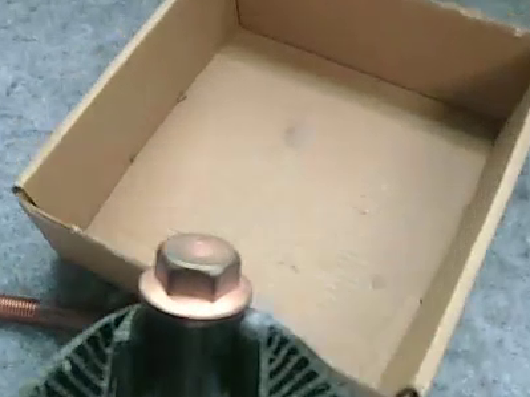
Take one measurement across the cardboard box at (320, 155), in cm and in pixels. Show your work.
Actual span ≈ 15.4 cm
Endpoints: (109, 68), (494, 227)
Apparent span = √((494 − 109)² + (227 − 68)²) = 417 px
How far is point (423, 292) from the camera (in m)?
0.239
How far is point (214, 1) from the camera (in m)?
0.281
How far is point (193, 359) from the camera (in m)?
0.109
